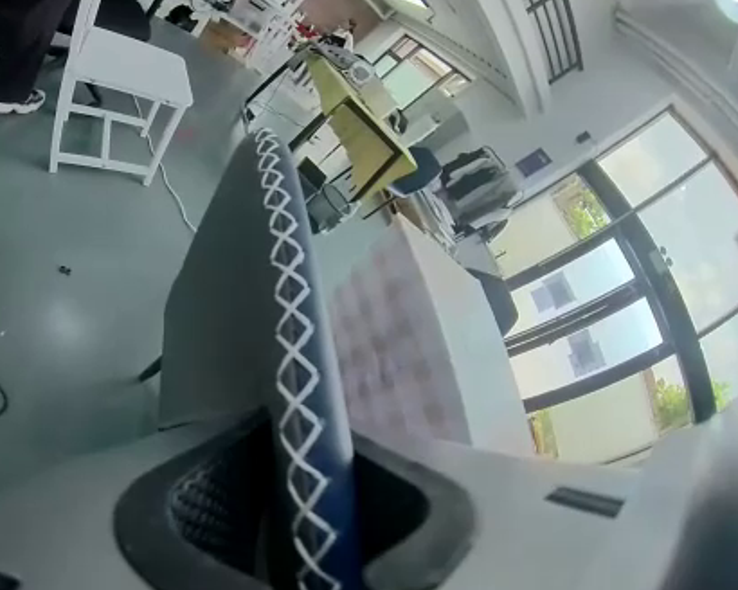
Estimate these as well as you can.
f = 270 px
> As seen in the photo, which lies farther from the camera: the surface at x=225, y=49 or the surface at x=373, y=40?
the surface at x=373, y=40
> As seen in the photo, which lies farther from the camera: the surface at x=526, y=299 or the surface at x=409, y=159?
the surface at x=526, y=299
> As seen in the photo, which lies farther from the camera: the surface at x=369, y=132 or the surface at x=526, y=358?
the surface at x=526, y=358
